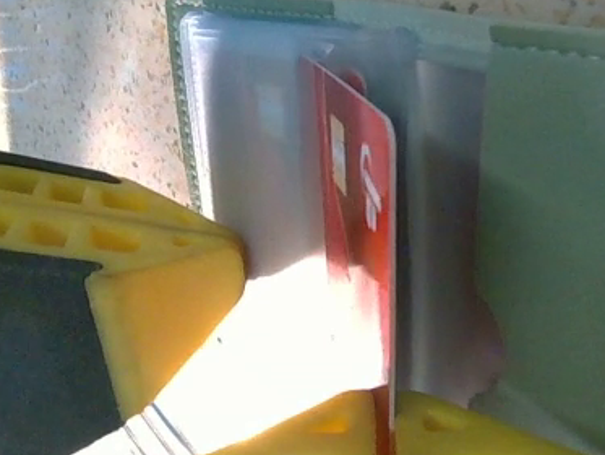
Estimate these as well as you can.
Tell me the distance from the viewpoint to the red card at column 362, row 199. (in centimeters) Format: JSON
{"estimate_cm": 10.5}
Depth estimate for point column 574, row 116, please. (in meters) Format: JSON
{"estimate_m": 0.080}
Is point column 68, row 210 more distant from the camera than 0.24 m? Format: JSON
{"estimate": false}
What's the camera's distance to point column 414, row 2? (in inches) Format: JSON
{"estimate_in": 4.2}
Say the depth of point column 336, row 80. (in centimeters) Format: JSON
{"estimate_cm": 10.7}
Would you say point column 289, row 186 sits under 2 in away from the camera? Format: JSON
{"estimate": false}
